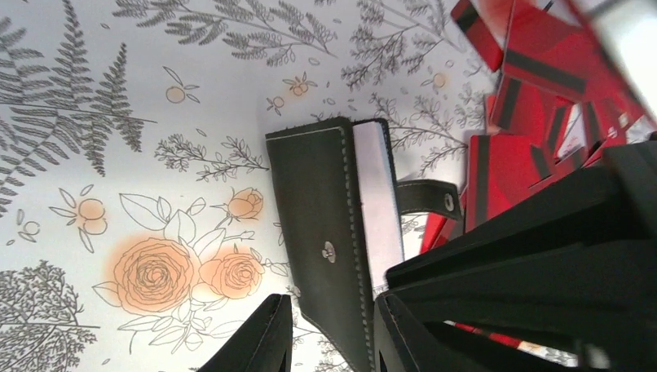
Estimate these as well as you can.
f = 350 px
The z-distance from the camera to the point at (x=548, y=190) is 10.9 centimetres.
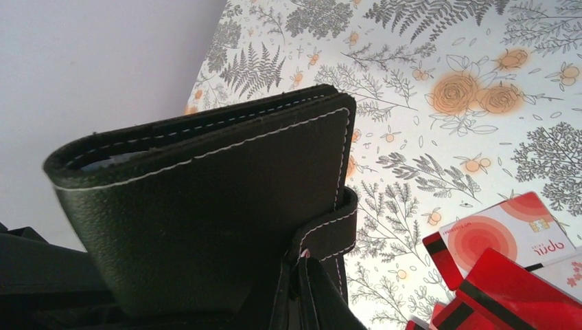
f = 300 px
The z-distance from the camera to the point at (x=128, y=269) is 6.3 centimetres.
